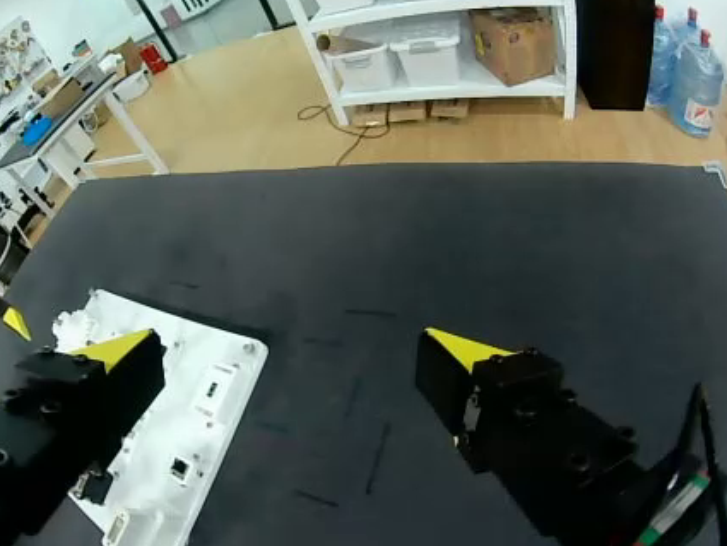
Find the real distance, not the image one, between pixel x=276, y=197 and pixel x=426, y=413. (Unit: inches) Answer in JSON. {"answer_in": 11.7}
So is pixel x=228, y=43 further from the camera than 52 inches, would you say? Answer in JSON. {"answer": true}
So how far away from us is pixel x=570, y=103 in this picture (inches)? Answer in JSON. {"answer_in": 47.2}
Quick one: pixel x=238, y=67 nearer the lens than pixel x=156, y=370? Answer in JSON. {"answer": false}
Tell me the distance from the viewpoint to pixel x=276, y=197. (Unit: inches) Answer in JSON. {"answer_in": 16.4}
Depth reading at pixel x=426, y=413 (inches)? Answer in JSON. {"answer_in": 9.7}
